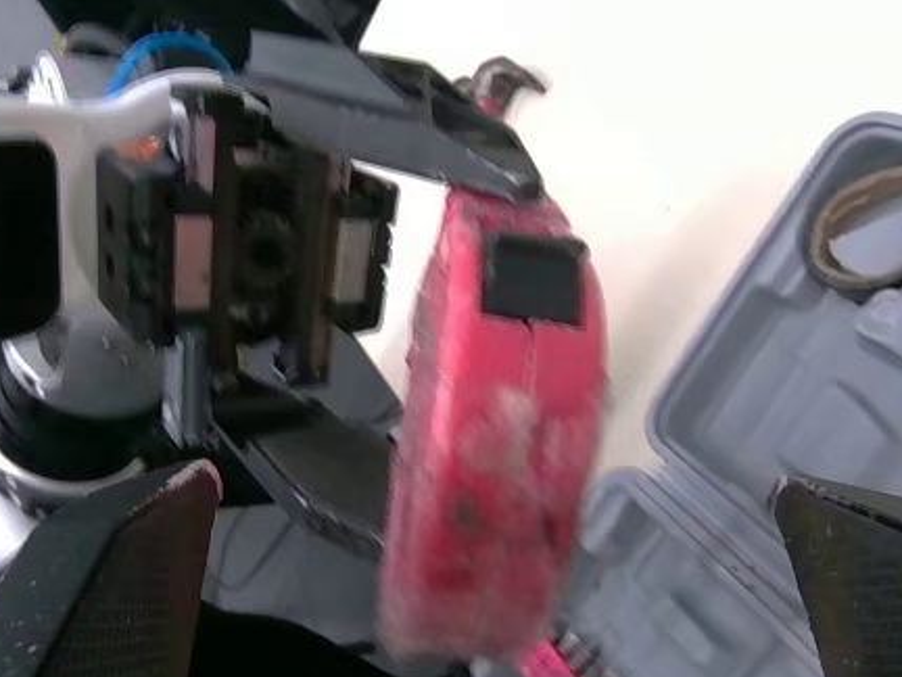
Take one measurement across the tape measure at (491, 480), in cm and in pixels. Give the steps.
Actual size ≈ 6.1 cm
Opposite edges: (466, 658), (532, 199)
Size in the image = √((532 − 466)² + (658 − 199)²) = 464 px
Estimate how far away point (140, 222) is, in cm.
15.9
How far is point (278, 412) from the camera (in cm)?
19.2
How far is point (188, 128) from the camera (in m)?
0.157
